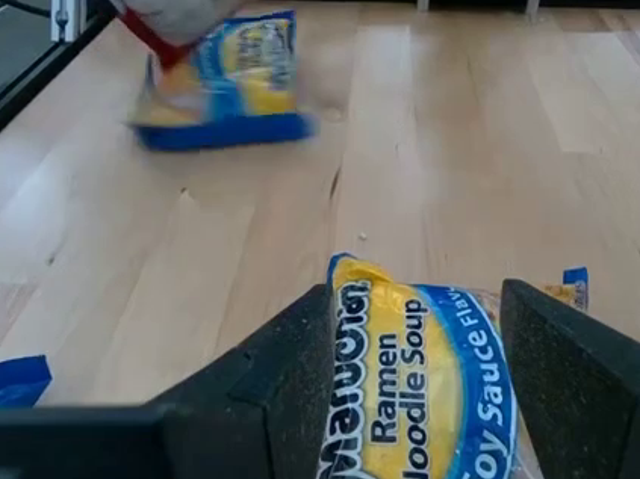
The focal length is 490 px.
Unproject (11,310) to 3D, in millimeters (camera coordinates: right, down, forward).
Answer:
(-142, 33, 242)

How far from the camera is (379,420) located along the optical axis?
0.156m

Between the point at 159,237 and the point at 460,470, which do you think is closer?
the point at 460,470

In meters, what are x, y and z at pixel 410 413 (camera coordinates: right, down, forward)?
(0.029, 0.056, 0.157)

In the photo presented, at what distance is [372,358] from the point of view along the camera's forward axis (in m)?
0.170

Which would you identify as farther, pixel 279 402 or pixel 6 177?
pixel 6 177

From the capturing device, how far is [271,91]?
314 mm

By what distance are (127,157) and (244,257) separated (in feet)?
0.398

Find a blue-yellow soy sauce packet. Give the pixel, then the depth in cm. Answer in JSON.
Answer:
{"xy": [406, 366], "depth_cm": 16.7}

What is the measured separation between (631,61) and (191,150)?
356mm

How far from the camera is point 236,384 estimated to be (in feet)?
0.213

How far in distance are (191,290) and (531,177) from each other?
204 millimetres

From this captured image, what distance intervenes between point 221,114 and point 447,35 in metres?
0.234

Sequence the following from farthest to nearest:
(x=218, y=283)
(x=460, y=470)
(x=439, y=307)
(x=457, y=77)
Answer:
(x=457, y=77) > (x=218, y=283) > (x=439, y=307) > (x=460, y=470)

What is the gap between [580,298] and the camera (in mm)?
188

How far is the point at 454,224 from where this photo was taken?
26.4 cm

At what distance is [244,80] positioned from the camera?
1.037 feet

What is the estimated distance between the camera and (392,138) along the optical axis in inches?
12.70
